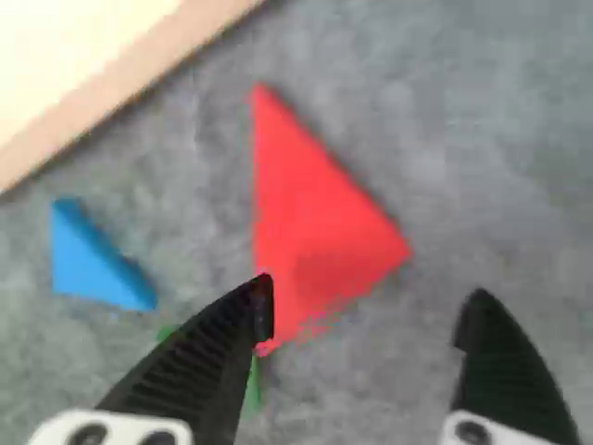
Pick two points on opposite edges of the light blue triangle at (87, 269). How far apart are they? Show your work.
Actual size ≈ 2.3 cm
Edges: (63, 293), (114, 245)
Apparent size = √((114 - 63)² + (293 - 245)²) = 70 px
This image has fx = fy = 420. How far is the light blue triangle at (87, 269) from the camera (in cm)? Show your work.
Distance from the camera = focal length · actual size / apparent size = 420 · 2.3 / 70 = 13.8 cm
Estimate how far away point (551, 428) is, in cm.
7.4
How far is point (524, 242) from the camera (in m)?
0.14
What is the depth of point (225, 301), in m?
0.11
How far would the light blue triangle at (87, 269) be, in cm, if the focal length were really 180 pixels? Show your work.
Distance from the camera = focal length · actual size / apparent size = 180 · 2.3 / 70 = 5.9 cm
